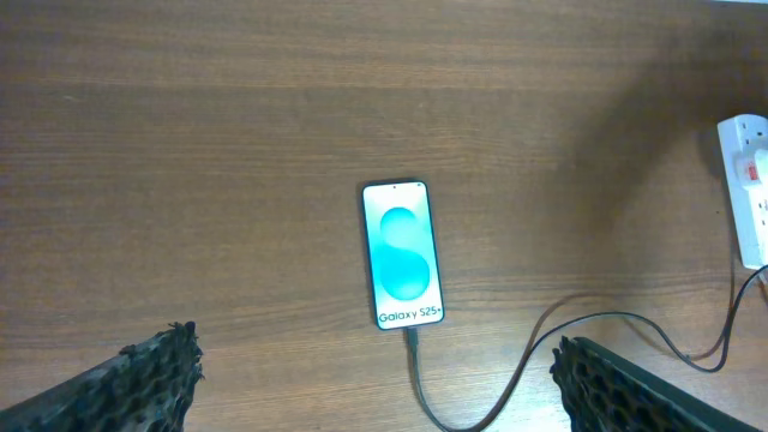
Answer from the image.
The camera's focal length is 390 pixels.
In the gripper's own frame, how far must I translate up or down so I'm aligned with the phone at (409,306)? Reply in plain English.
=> The gripper's vertical error to the phone at (409,306), expressed in its own frame, is 203 mm down.
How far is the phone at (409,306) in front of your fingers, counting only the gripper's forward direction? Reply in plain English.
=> Along the tool axis, the phone at (409,306) sits beyond the tool tip by 268 mm.
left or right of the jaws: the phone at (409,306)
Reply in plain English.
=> Measured against the claw, the phone at (409,306) lies right.
